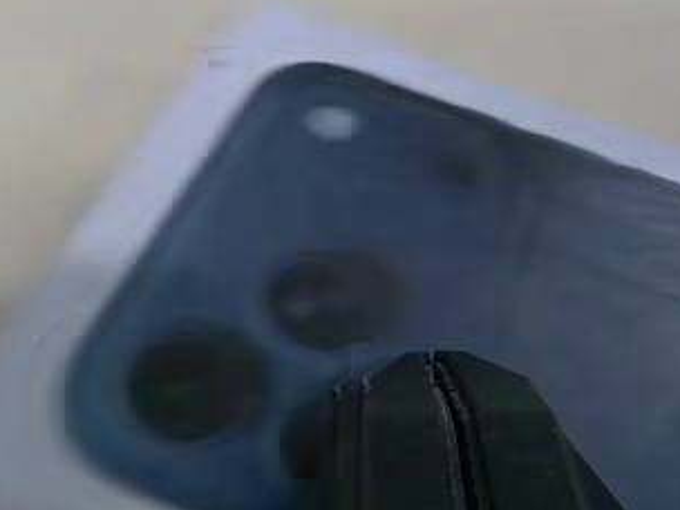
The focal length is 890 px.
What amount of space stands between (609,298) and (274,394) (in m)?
0.047

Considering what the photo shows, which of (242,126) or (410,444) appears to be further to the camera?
(242,126)

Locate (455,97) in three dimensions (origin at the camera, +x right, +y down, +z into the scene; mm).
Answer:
(18, -24, 135)

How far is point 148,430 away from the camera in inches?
3.83

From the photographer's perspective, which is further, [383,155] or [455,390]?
[383,155]

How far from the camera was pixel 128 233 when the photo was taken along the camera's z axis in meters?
0.113

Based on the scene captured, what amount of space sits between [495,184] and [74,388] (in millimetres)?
63

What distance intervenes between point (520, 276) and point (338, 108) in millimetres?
37

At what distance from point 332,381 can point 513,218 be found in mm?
37

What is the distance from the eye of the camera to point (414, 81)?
137 mm

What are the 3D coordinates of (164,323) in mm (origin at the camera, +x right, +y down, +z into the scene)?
(-21, 8, 105)

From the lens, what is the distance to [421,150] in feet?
0.417

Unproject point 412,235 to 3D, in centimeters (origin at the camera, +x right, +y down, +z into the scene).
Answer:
(1.0, -0.2, 11.8)

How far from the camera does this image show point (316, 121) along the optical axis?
5.06 inches

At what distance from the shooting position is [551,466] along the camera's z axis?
69 millimetres

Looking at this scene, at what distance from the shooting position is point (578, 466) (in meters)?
0.070

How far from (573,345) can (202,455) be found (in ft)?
0.159

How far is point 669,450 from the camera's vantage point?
0.104m

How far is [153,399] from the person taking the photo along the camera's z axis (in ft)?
0.327
